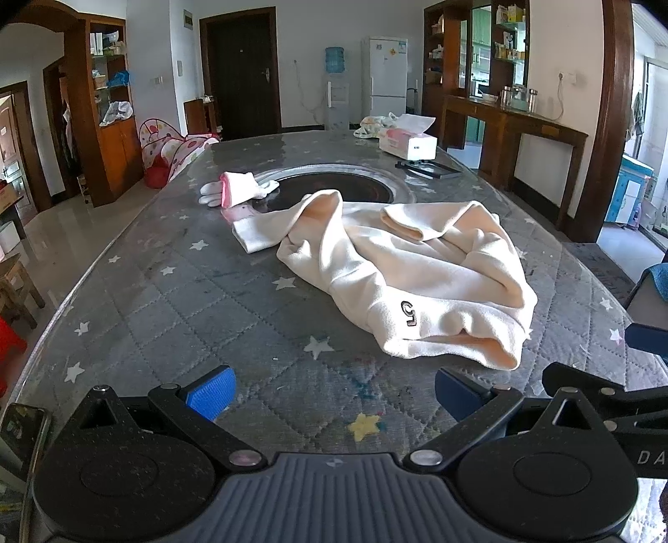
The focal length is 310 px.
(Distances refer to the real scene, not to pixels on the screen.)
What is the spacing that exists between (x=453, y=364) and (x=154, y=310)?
282 mm

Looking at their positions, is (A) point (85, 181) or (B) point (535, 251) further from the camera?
(A) point (85, 181)

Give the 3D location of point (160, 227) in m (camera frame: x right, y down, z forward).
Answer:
(-0.278, -0.104, 0.426)

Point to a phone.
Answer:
(21, 434)

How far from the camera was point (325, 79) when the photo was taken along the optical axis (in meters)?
3.492

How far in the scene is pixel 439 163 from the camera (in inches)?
24.19

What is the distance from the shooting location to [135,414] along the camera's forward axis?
8.0 centimetres

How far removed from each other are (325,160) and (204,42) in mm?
4270

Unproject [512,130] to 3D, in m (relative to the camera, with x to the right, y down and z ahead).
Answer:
(1.002, -0.919, 1.368)

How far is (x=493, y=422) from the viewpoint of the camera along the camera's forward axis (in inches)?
2.82

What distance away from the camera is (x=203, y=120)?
320.1cm

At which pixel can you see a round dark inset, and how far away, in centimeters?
(362, 188), 51.9 centimeters

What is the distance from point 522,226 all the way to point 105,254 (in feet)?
2.103

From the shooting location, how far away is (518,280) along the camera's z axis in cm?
23.7

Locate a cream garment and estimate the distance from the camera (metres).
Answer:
[401, 271], 0.278 metres

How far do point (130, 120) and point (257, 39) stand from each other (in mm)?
2024

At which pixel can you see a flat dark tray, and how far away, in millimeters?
(430,168), 594 millimeters

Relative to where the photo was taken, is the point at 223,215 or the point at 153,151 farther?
the point at 153,151

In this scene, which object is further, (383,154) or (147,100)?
(147,100)

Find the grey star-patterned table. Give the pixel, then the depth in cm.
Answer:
(175, 308), 27.7 cm

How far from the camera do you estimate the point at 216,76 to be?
331.8 cm

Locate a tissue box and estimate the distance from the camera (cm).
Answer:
(407,142), 61.0 cm

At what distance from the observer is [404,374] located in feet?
0.715
